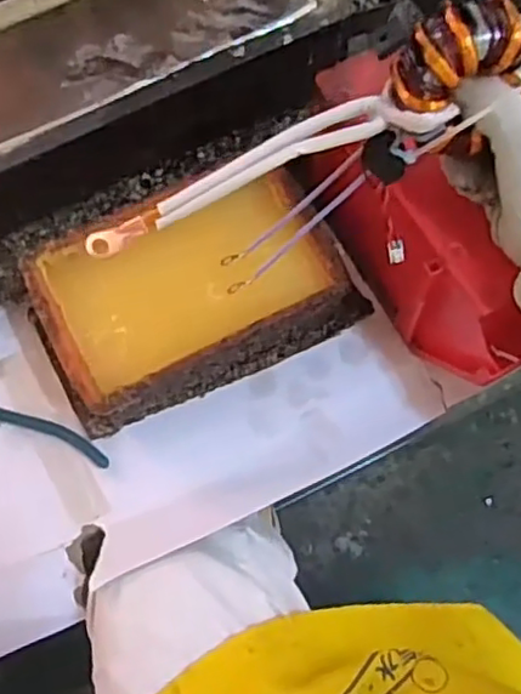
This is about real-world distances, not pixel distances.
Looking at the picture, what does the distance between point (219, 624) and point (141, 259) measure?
256mm

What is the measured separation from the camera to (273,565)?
534mm

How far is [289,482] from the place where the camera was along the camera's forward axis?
535mm

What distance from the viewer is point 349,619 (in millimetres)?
535

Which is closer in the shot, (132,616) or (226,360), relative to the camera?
(132,616)

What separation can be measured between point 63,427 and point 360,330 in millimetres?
233

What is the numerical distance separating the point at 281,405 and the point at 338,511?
77.7 centimetres

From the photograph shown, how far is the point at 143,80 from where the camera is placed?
0.556m

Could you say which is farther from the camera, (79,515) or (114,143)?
(114,143)

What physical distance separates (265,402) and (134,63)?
10.53 inches

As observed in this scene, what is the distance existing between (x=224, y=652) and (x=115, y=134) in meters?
0.403

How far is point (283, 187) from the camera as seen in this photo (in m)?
0.541

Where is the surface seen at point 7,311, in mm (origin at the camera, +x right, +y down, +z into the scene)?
(-196, -27, 581)

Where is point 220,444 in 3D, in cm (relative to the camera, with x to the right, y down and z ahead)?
(-3.0, 7.2, 54.6)

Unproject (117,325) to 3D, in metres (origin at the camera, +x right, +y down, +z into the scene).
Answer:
(-0.098, -0.014, 0.514)

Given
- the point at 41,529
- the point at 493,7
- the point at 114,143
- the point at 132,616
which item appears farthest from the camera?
the point at 114,143

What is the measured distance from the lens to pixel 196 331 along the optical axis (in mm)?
504

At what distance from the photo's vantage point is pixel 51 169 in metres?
0.600

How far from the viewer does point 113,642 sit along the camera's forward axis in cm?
46.8

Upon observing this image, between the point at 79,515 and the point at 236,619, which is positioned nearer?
the point at 236,619

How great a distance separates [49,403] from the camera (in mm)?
556

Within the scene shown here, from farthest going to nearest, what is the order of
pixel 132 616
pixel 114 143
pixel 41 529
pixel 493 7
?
1. pixel 114 143
2. pixel 41 529
3. pixel 132 616
4. pixel 493 7
